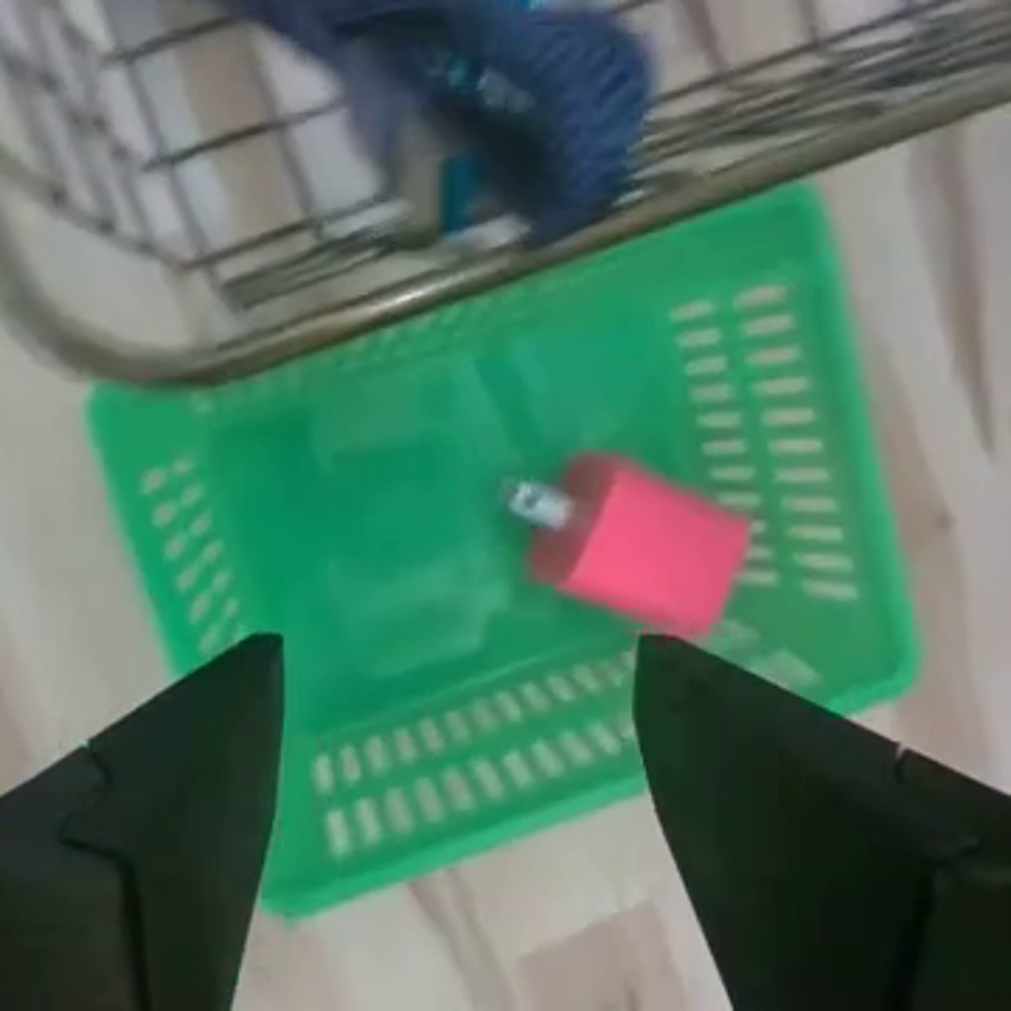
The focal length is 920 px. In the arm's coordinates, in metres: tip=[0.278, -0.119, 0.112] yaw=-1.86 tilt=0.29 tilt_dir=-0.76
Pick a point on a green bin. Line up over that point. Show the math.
Green bin: at (321, 534)
Where the gripper would land: (357, 541)
Offset right in the image ≈ -0.009 m
Offset up in the image ≈ 0.002 m
Image right, in the arm's axes = (cos(yaw), sin(yaw)) = (cos(-1.86), sin(-1.86)) = (-0.285, -0.958)
Image up, in the arm's axes = (-sin(yaw), cos(yaw)) = (0.958, -0.285)
Move = offset right × image right + offset up × image up = -0.009 × (-0.285, -0.958) + 0.002 × (0.958, -0.285) = (0.004, 0.008) m
New position = tip + move = (0.278, -0.119) + (0.004, 0.008) = (0.282, -0.111) m
Distance to move = √(0.004² + 0.008²) = 0.009 m
Lined up before moving (within 0.02 m)? 0.009 < 0.02, so yes
